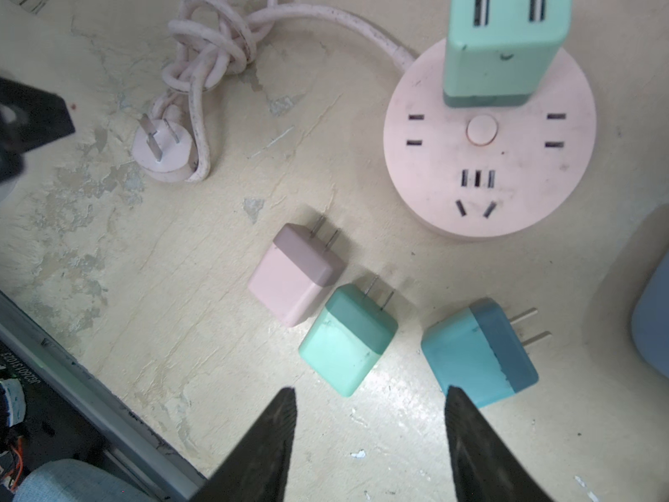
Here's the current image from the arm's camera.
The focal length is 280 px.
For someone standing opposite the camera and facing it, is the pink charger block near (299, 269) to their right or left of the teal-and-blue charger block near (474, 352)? right
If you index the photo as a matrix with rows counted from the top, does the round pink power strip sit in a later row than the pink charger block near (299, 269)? no
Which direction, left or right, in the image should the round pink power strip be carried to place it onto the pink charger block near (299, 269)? left
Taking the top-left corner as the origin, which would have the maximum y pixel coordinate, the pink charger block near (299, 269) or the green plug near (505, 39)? the pink charger block
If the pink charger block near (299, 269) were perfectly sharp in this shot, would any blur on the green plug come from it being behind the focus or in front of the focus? in front of the focus
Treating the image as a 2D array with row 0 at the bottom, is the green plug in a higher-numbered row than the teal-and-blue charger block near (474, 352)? yes
